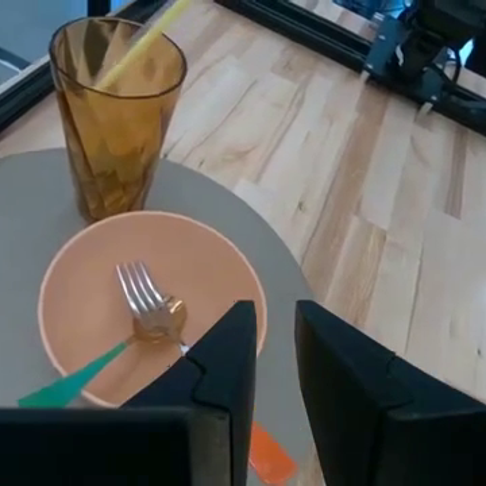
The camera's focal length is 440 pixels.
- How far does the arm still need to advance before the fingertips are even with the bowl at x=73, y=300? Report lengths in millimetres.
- About 177 mm.
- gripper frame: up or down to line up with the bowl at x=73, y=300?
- Down.
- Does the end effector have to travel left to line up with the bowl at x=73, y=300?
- Yes.
